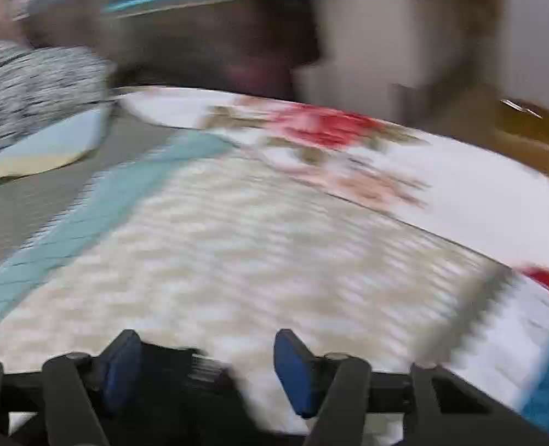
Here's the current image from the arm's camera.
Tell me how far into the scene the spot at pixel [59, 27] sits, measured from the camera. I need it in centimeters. 83.8 cm.
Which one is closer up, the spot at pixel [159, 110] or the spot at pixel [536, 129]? The spot at pixel [159, 110].
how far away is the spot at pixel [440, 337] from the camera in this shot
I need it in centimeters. 18.7 cm.
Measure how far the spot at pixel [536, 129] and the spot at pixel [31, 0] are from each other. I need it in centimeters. 157.3 cm.
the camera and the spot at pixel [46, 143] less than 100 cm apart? Yes.
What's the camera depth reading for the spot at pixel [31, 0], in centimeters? 95.4 cm.
